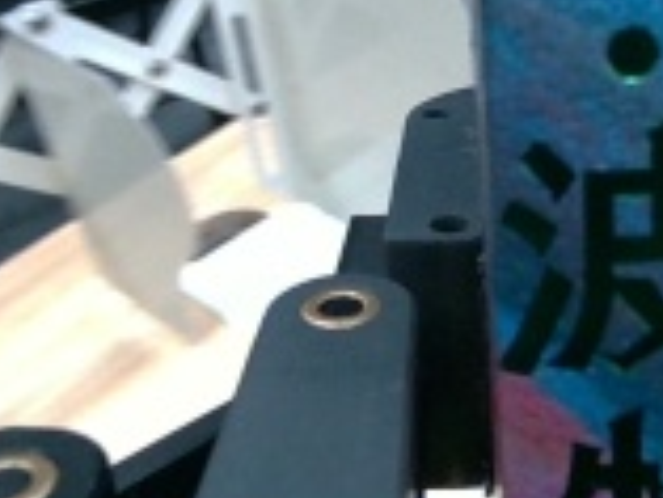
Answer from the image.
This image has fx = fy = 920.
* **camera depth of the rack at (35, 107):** 38.8 centimetres
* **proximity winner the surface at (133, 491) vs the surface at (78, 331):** the surface at (133, 491)
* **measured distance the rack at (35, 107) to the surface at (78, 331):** 11.9 centimetres
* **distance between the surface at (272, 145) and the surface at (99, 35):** 12.1 centimetres
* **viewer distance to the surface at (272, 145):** 49.6 centimetres
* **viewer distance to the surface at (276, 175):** 50.0 centimetres
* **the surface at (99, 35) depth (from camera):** 39.9 centimetres
